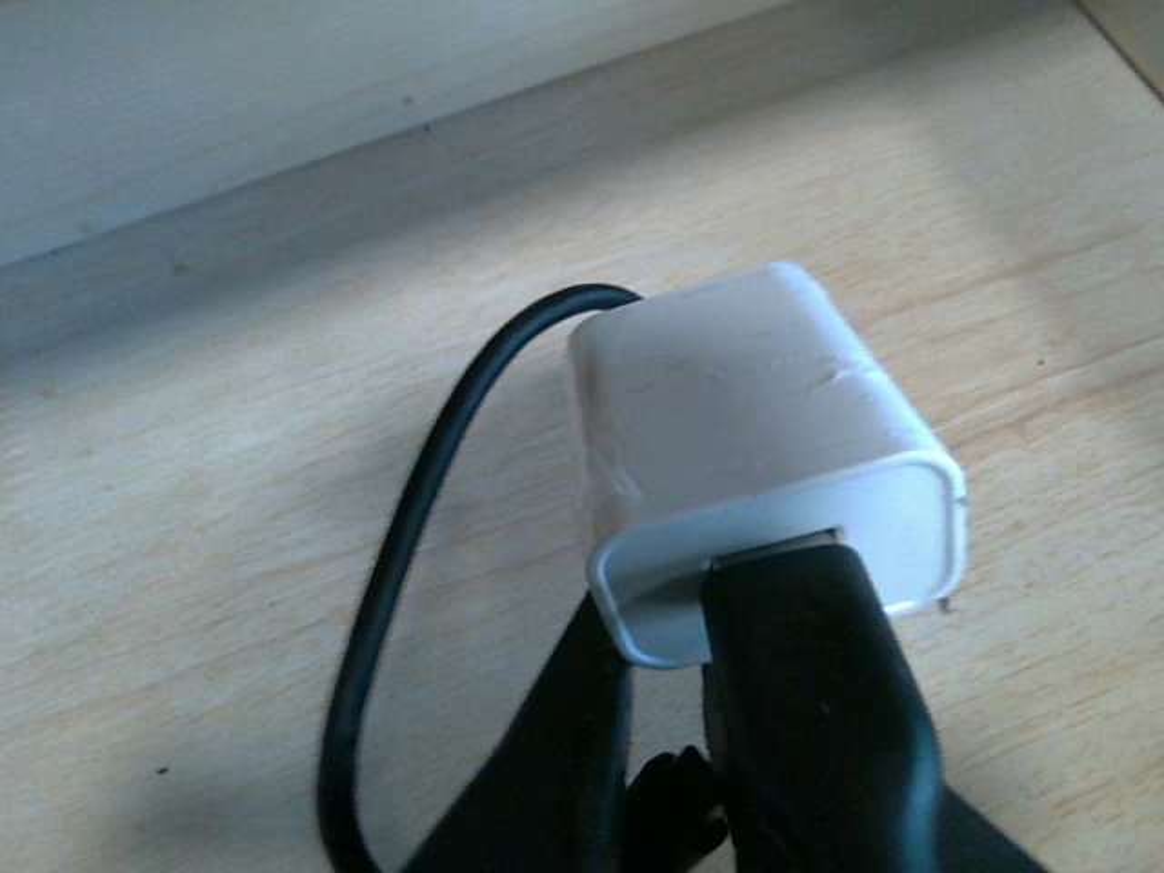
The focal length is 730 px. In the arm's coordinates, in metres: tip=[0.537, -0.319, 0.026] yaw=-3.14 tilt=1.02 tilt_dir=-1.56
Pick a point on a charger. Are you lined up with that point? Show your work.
Charger: at (746, 419)
Where the gripper would land, going straight down: (644, 599)
Gap right in the picture ≈ 0.009 m
Gap up in the picture ≈ 0.011 m
Picture right, in the arm's axes = (cos(yaw), sin(yaw)) = (cos(-3.14), sin(-3.14)) = (-1.000, -0.002)
Picture up, in the arm's axes = (-sin(yaw), cos(yaw)) = (0.002, -1.000)
Move = gap right * picture right + gap up * picture up = 0.009 * (-1.000, -0.002) + 0.011 * (0.002, -1.000) = (-0.009, -0.011) m
Target = tip + move = (0.537, -0.319) + (-0.009, -0.011) = (0.528, -0.330) m
Distance to move = sqrt((-0.009)^2 + (-0.011)^2) = 0.014 m
Lined up (within 0.02 m)? 0.014 < 0.02, so yes
